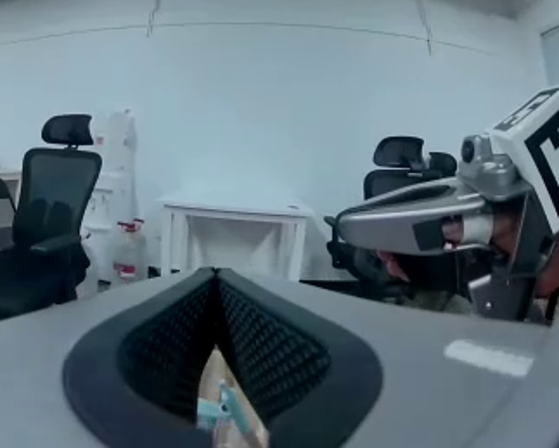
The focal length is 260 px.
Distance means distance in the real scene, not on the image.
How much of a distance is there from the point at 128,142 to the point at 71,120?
26.76 inches

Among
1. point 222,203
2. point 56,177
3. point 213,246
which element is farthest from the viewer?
point 213,246

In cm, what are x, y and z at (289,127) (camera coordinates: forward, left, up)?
(186.6, -9.7, 70.6)

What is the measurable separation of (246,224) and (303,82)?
3.829 feet

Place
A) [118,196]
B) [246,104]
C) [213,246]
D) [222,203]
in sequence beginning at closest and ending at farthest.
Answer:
1. [222,203]
2. [118,196]
3. [246,104]
4. [213,246]

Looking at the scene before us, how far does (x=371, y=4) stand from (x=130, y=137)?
2305 mm

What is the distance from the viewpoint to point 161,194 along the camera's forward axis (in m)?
1.873

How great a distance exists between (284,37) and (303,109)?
1.978ft

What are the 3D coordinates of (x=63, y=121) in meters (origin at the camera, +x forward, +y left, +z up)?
(0.985, 1.121, 0.483)

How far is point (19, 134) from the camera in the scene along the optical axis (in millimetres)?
1539

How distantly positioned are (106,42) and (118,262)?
1811 millimetres

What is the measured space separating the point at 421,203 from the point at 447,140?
7.907 ft

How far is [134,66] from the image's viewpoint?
157.5cm

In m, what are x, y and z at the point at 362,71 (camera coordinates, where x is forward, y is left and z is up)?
(1.838, -0.708, 1.138)

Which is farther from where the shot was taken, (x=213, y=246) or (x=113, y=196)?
(x=213, y=246)

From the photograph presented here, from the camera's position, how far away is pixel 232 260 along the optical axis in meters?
2.070

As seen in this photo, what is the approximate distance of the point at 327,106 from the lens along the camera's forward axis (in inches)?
73.41

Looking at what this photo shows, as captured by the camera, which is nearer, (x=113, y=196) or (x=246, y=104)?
(x=113, y=196)

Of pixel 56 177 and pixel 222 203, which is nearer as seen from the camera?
pixel 56 177

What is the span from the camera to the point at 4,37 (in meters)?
1.216

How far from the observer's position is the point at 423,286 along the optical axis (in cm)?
20.9

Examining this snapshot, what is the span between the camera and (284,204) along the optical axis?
5.227 ft

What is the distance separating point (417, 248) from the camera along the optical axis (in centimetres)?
17.0
